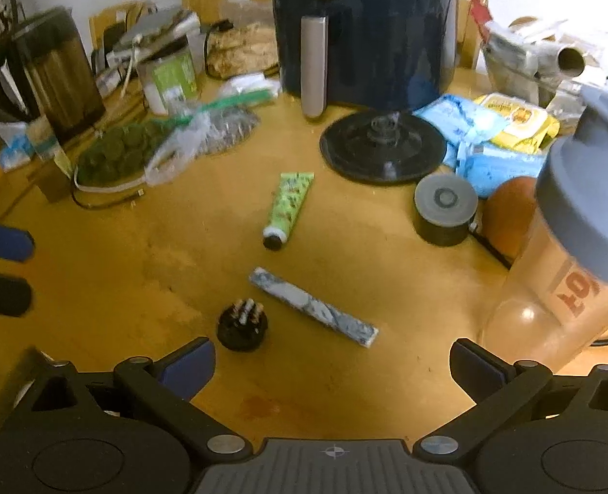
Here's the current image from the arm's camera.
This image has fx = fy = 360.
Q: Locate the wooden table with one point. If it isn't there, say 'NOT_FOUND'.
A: (142, 264)
